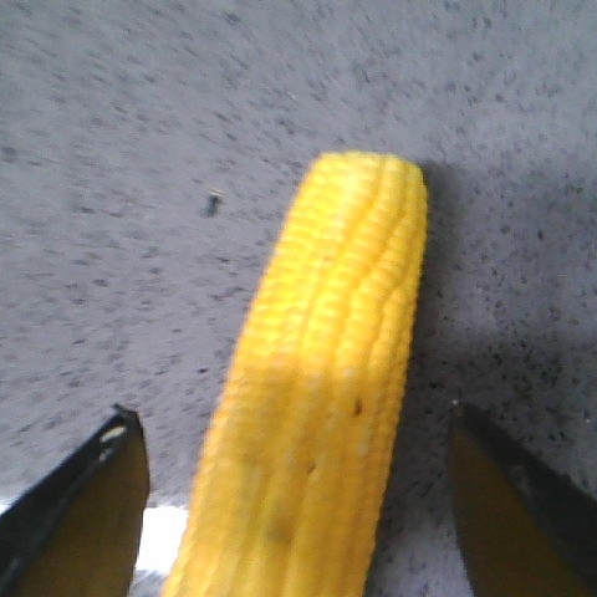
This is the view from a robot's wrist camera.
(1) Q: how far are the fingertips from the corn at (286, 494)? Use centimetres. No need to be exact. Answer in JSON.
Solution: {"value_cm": 4}
